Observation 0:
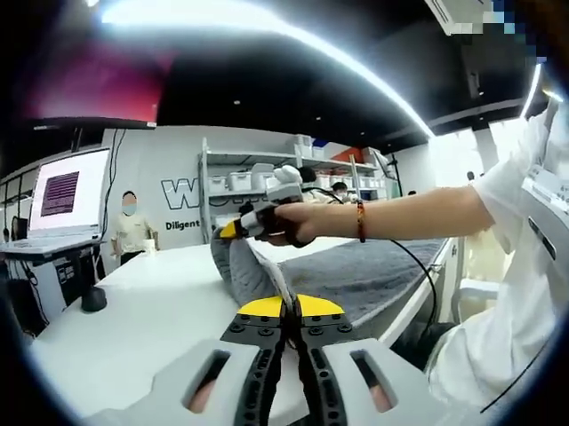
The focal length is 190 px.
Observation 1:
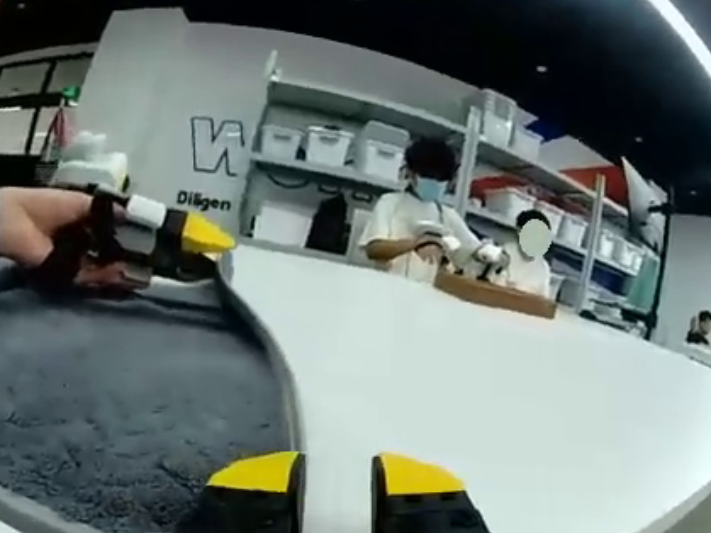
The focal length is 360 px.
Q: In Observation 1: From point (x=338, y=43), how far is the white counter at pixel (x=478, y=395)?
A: about 331 centimetres
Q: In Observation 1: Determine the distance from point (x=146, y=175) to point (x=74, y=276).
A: about 281 centimetres
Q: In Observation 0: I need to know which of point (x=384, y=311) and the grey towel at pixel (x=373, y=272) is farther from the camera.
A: the grey towel at pixel (x=373, y=272)
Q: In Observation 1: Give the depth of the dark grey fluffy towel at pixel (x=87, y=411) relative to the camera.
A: about 12 centimetres
